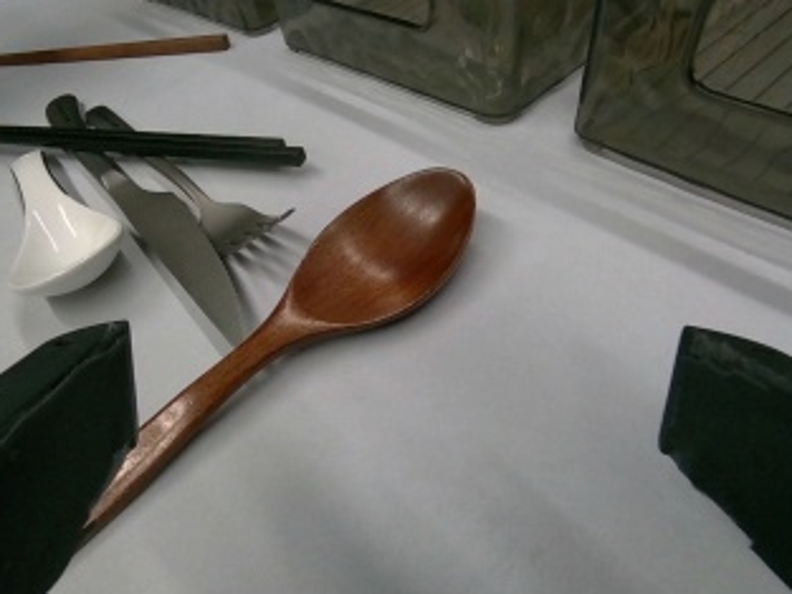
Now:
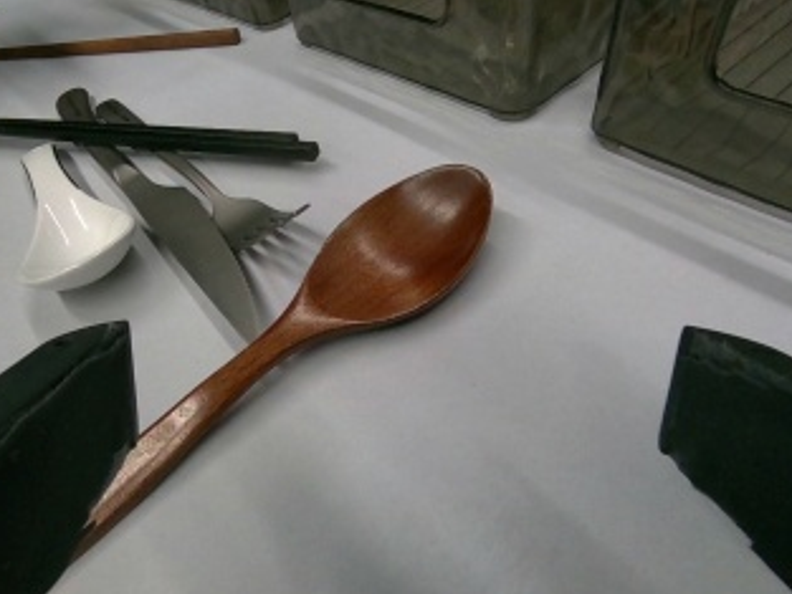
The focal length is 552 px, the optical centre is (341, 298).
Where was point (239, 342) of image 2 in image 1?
[225, 346]
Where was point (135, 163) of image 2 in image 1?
[123, 168]
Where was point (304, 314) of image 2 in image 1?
[290, 318]
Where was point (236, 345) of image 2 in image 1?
[222, 348]
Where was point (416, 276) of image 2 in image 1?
[401, 279]
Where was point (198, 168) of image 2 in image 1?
[186, 173]
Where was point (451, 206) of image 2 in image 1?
[436, 208]
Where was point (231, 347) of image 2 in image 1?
[217, 351]
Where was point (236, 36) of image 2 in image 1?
[225, 41]
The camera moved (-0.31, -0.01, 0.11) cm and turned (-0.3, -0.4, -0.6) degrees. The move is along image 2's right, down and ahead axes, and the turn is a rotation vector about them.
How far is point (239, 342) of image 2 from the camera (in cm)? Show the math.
Same point in image 1: (225, 346)
Lens distortion: small
Without the rotation = (225, 346) rotated by (0.3, 0.4, 0.6) degrees = (229, 342)
Parallax in x = 229 − 239 = -10 px
Pixels from centre = 229 − 341 = -112 px
Depth = (focal length × move right − pixels from centre × move ahead) / parallax = (552 × (-0.31) − (-112) × 0.11) / (-10) = (-171.12 − (-12.32)) / (-10) = -158.8 / (-10) = 15.9 cm
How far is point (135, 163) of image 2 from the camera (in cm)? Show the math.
Same point in image 1: (123, 168)
Lens distortion: small
Without the rotation = (123, 168) rotated by (0.3, 0.4, 0.6) degrees = (129, 163)
Parallax in x = 129 − 135 = -6 px, too small to triangulate
Depth by eye ≈ 24.3 cm
